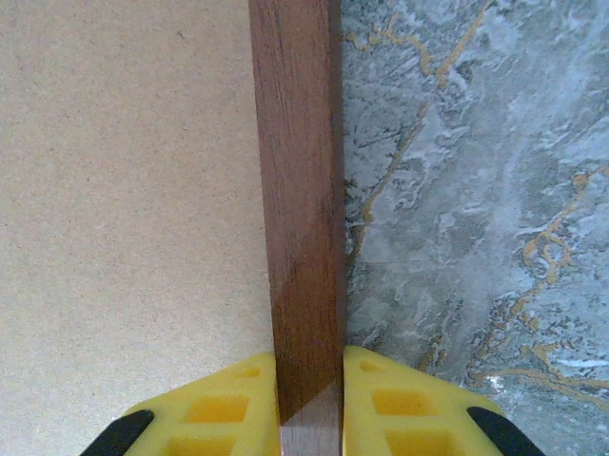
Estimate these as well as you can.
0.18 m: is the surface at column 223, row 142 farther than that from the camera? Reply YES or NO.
NO.

